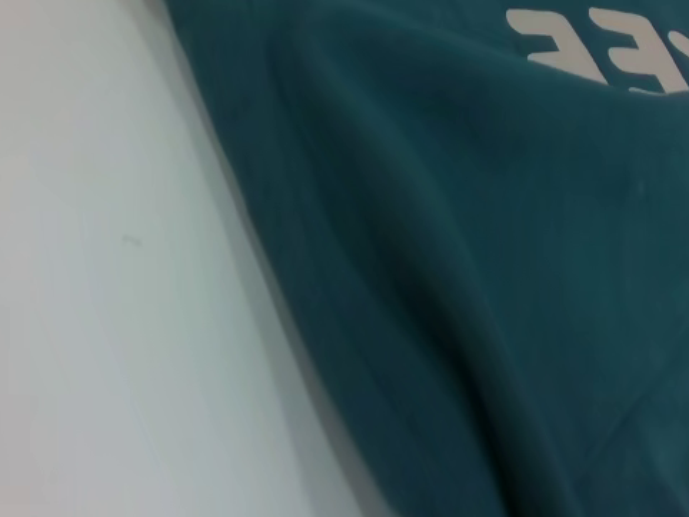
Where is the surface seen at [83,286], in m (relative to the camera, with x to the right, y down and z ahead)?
(-0.062, 0.007, 0.205)

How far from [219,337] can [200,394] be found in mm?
18

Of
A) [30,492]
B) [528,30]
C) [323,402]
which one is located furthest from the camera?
[528,30]

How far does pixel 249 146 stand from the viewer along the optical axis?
23.7 cm

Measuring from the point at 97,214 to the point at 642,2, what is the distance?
242 mm

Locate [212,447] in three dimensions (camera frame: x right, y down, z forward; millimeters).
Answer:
(-30, 43, 194)

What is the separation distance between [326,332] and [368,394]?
1.9 centimetres

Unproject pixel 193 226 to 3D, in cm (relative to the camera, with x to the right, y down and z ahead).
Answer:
(-4.0, -0.9, 22.8)

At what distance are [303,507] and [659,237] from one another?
0.473 feet

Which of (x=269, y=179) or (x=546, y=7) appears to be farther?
(x=546, y=7)

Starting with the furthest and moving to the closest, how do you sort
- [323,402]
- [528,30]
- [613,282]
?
[528,30] > [613,282] > [323,402]

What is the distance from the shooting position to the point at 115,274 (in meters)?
0.211

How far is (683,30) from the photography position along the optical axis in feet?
1.158

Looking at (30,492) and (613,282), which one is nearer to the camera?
(30,492)

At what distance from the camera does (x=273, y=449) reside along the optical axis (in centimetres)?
20.0

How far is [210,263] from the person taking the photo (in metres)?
0.225

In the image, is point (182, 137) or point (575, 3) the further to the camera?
point (575, 3)

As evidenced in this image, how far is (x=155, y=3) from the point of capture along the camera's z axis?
0.256m

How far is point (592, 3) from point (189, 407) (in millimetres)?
231

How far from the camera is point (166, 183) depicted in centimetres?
23.0

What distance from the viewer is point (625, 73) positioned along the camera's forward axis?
0.321m

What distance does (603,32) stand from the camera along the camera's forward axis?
33.2cm
